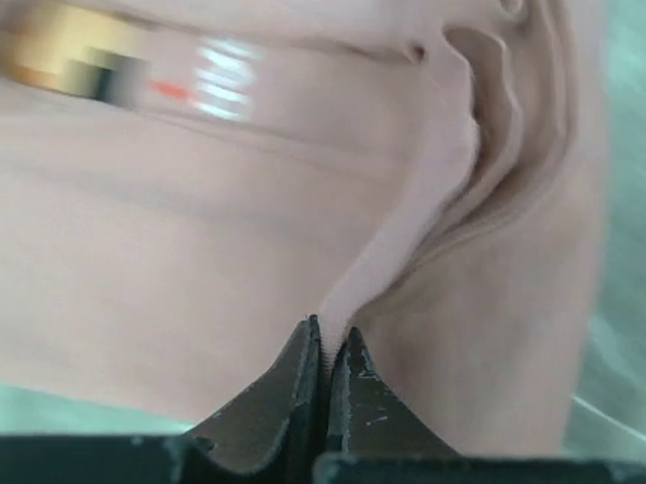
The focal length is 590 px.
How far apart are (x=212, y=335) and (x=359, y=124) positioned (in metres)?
0.102

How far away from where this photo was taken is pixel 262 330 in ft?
0.756

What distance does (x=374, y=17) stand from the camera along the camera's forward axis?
247mm

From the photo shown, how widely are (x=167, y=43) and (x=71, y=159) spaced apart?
6.3 centimetres

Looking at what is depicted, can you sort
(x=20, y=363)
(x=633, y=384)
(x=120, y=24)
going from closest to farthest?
(x=633, y=384) → (x=20, y=363) → (x=120, y=24)

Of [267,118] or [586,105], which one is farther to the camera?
[267,118]

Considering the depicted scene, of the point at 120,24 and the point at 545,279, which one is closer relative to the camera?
the point at 545,279

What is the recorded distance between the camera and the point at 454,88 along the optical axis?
8.96 inches

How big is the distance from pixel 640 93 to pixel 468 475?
0.826 feet

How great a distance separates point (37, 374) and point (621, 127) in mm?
253

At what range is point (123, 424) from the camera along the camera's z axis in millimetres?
227

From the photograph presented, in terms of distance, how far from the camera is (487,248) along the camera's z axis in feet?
0.704

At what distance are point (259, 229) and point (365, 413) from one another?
0.515 ft

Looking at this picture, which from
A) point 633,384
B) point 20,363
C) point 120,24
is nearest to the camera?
point 633,384

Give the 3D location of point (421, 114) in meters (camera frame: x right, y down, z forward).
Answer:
(0.040, -0.051, 0.238)

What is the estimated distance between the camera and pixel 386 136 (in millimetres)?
240

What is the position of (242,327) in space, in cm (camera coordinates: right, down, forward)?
(-3.1, 3.3, 23.1)

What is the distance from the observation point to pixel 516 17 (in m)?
0.230

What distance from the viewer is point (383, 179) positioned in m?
0.237

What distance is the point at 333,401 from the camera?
0.094m

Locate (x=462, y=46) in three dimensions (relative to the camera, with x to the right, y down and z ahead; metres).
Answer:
(0.055, -0.077, 0.232)

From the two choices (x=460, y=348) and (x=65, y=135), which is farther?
(x=65, y=135)
